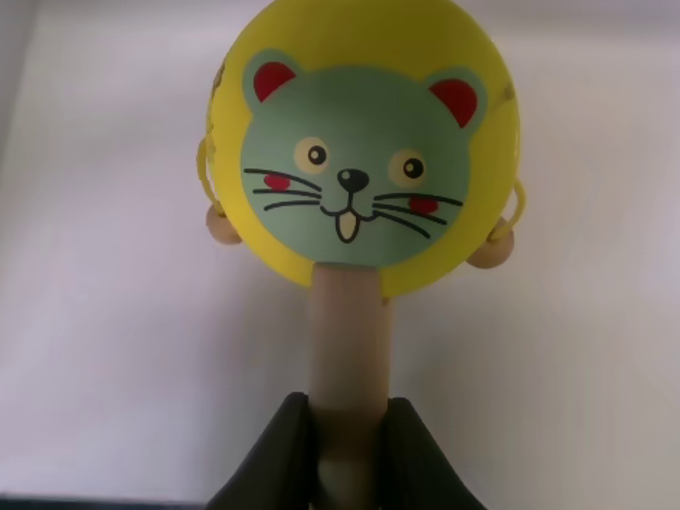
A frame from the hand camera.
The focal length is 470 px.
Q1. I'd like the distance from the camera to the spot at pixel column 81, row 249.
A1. The depth is 13.7 cm.

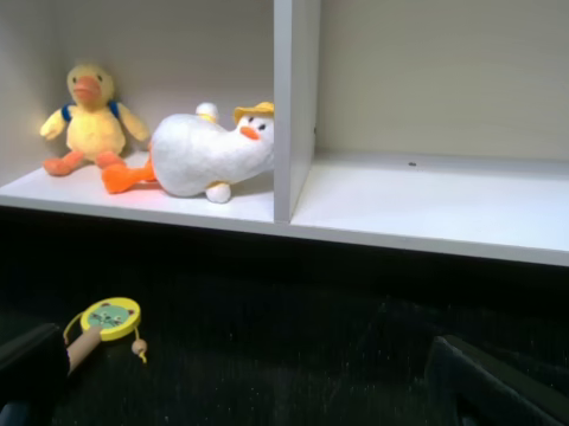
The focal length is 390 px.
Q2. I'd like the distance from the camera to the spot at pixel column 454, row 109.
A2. The depth is 45.3 cm.

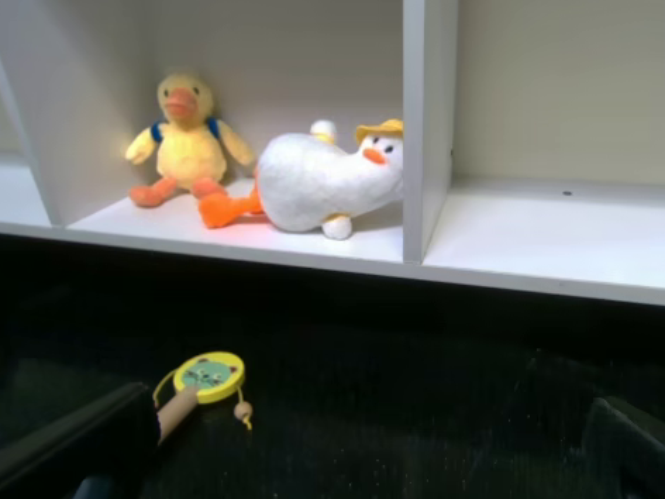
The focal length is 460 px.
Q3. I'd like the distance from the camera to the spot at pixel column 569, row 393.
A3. The depth is 31.2 cm.

